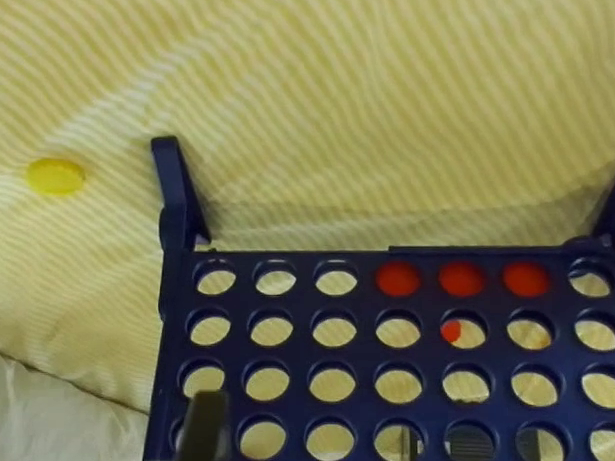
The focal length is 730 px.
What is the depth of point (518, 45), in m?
0.340
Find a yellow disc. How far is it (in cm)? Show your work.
Location: (55, 177)
Endpoints: (23, 177), (87, 177)
Size in pixels = 87 − 23 = 64 px
Actual size ≈ 3.7 cm
Distance from the camera = focal length × actual size / size in pixels = 730 × 3.7 / 64 = 42.2 cm
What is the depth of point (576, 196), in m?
0.416
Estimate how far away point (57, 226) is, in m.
0.471
